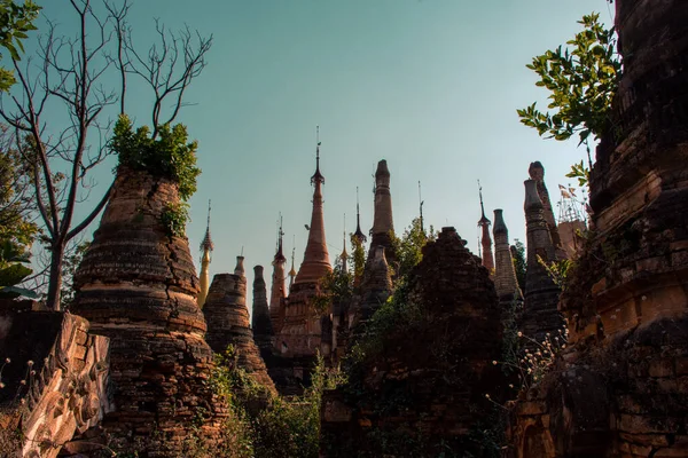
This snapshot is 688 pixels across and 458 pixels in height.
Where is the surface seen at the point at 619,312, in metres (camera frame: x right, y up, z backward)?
(1.79, -0.54, -3.62)

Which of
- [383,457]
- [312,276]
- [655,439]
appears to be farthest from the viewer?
[312,276]

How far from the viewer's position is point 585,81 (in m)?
4.73

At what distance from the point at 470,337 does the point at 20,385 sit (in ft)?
17.2

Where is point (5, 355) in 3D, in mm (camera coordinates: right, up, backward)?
(-2606, -975, -4289)

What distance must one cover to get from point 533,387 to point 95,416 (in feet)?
13.0

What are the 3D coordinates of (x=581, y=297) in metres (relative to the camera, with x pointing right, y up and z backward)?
(1.80, -0.52, -4.21)

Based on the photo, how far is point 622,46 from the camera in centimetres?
443

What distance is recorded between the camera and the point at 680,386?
2893 millimetres

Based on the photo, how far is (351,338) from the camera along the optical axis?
11.8 metres

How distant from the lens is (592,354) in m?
3.72

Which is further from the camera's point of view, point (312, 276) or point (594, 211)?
point (312, 276)

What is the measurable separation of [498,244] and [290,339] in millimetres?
7912

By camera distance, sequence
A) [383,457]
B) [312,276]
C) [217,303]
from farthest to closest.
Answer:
1. [312,276]
2. [217,303]
3. [383,457]

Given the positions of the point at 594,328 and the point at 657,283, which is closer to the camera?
the point at 657,283

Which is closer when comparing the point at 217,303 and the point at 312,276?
the point at 217,303

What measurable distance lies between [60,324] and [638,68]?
16.0 ft

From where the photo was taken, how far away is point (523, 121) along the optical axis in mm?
5051

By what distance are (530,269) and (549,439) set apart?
9653 mm

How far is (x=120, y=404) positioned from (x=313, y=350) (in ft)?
39.3

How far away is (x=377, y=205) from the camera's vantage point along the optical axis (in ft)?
75.1

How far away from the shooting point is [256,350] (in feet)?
44.2

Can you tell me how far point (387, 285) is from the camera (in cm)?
1284
